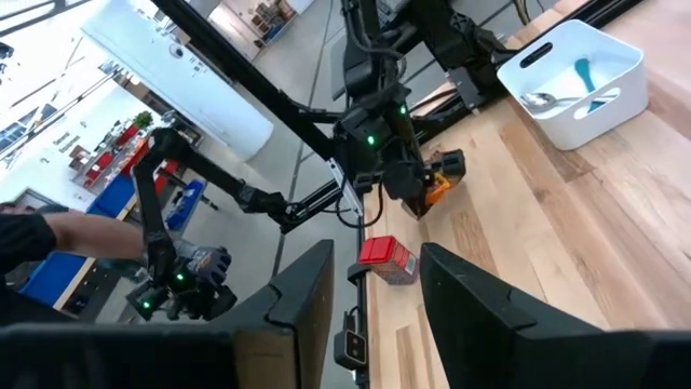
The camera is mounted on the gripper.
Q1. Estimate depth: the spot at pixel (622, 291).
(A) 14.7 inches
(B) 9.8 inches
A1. (A) 14.7 inches

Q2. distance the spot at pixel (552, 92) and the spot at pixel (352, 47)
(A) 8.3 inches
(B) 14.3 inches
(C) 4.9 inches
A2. (B) 14.3 inches

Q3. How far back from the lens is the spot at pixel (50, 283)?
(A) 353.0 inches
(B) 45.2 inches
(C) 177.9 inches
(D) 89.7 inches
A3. (D) 89.7 inches

